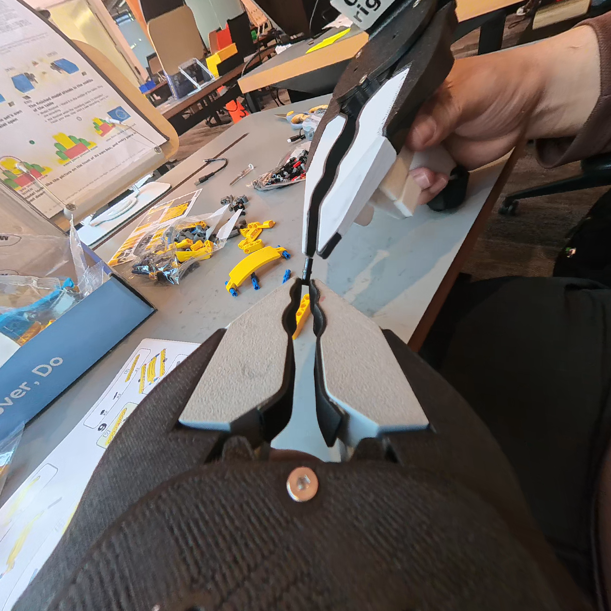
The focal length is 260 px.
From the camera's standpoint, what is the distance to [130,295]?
0.26 meters

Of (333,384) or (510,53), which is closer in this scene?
(333,384)

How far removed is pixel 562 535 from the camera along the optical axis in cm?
15.5

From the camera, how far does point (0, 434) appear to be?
0.722ft

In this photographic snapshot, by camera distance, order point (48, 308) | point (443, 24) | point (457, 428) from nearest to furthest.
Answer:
1. point (457, 428)
2. point (443, 24)
3. point (48, 308)

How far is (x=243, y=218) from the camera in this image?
0.35m

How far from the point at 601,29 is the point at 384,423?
0.27 m

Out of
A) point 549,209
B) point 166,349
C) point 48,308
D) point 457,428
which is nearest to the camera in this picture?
point 457,428

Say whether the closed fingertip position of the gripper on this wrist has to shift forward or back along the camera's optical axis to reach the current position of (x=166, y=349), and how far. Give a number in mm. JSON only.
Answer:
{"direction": "forward", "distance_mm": 82}

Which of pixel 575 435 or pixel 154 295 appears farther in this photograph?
pixel 154 295

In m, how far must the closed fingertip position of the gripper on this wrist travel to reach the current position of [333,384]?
0.09

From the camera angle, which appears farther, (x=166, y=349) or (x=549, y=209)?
(x=549, y=209)

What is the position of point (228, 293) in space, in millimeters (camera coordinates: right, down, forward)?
(-77, -12, 257)

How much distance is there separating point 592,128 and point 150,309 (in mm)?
399

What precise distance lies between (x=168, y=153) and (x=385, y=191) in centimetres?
56.0

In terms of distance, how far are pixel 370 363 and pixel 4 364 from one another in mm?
292

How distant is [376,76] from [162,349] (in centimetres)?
26.1

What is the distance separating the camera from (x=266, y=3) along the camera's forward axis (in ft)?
2.42

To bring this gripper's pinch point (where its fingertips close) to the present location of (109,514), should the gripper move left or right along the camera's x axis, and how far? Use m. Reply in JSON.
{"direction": "left", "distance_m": 0.037}

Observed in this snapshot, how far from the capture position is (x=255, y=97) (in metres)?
2.14

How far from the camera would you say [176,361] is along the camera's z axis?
0.720ft

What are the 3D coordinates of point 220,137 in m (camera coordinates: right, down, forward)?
(-0.241, -0.478, 0.730)

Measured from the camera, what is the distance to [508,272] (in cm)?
93.0

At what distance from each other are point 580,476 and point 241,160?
0.63m

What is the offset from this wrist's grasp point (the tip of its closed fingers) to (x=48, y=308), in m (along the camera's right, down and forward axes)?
(-0.275, 0.019, 0.122)

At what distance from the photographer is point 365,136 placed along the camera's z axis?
13.4cm

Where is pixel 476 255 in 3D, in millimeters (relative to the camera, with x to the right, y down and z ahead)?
(683, -199, 1022)
